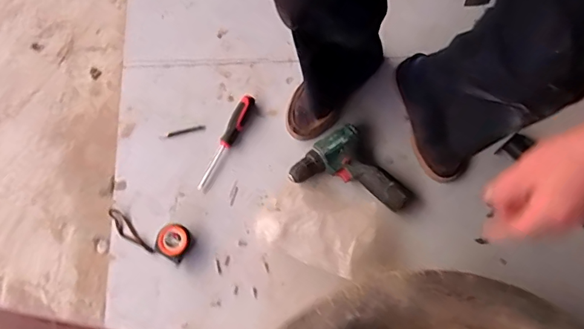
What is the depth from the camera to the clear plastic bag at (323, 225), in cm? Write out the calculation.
Edges: (265, 200), (371, 242)
Physical span parallel to the image plane ~ 20.4 cm
Span in the image = sqrt((371 - 265)**2 + (242 - 200)**2) = 114 px
Focal length ~ 470 px
Distance from the camera = focal length * physical span / span in the image = 470 * 20.4 / 114 = 84.1 cm
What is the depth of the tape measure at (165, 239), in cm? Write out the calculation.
Edges: (108, 212), (189, 247)
Physical span parallel to the image plane ~ 16.1 cm
Span in the image = sqrt((189 - 108)**2 + (247 - 212)**2) = 88 px
Distance from the camera = focal length * physical span / span in the image = 470 * 16.1 / 88 = 86.0 cm
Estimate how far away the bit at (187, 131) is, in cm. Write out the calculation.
Edges: (164, 136), (205, 126)
Physical span parallel to the image plane ~ 8.5 cm
Span in the image = sqrt((205 - 164)**2 + (136 - 126)**2) = 42 px
Distance from the camera = focal length * physical span / span in the image = 470 * 8.5 / 42 = 95.1 cm
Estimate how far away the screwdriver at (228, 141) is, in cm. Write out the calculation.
Edges: (250, 95), (200, 190)
Physical span parallel to the image plane ~ 21.2 cm
Span in the image = sqrt((250 - 200)**2 + (190 - 95)**2) = 107 px
Distance from the camera = focal length * physical span / span in the image = 470 * 21.2 / 107 = 93.1 cm
